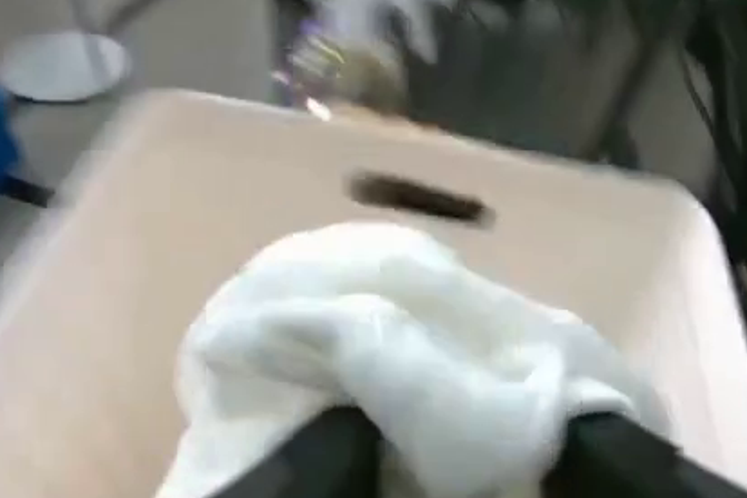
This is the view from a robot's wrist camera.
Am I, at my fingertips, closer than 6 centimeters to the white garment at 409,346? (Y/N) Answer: Y
